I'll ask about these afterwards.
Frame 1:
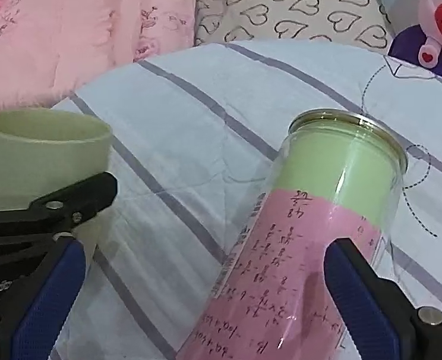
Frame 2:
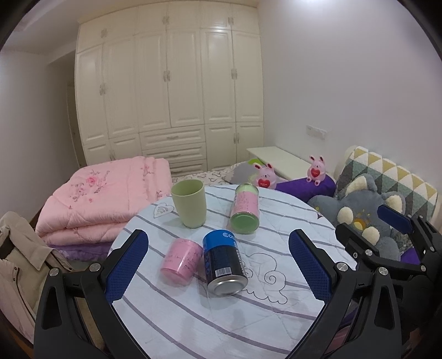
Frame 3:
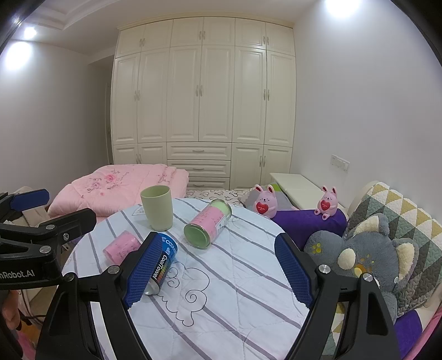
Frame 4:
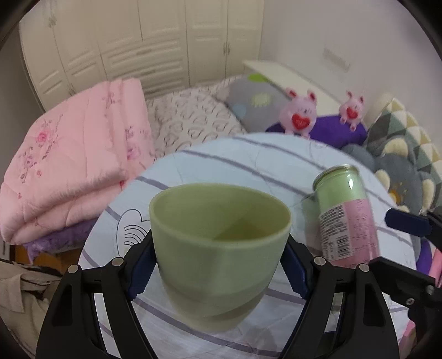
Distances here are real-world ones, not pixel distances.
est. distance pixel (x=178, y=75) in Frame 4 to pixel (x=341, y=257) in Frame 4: 69.2 in
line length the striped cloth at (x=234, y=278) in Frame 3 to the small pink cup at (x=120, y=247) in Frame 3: 8.7 in
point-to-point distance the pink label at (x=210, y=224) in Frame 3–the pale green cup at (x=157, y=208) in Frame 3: 5.1 in
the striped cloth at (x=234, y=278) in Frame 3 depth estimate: 10.9 in
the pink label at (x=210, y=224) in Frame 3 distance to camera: 14.1 in
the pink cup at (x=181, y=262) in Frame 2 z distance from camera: 9.9 in
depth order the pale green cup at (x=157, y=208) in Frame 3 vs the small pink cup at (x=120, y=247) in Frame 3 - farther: the pale green cup
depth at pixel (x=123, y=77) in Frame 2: 56.7 in
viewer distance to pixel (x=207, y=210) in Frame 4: 4.2 in
